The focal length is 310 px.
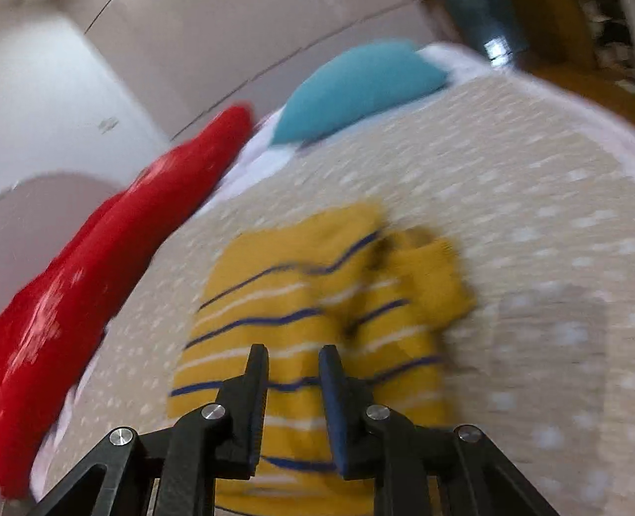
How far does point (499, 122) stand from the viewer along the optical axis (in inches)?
12.75

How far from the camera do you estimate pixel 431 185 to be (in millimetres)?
312

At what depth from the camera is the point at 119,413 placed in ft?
1.026

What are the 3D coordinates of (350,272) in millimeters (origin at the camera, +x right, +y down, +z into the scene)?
(21, 9, 195)

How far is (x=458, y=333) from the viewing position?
18.3 cm

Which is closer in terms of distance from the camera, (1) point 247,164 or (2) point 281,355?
(2) point 281,355

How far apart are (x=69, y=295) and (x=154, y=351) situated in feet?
1.046

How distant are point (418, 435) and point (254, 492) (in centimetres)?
12.6

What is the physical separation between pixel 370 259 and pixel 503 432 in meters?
0.142

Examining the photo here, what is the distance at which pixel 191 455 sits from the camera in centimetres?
5.5

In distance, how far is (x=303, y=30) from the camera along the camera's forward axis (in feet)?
5.184

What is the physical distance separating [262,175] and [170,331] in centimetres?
44.4

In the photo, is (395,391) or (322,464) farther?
(395,391)

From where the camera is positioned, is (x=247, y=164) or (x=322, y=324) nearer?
(x=322, y=324)

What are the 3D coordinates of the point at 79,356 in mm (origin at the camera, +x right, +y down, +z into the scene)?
(-499, 205, 470)

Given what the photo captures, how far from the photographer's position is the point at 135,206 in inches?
26.53

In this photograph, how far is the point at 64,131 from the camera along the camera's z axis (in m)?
1.326

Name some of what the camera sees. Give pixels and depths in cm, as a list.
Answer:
- sweater [310,324]: 17.2 cm
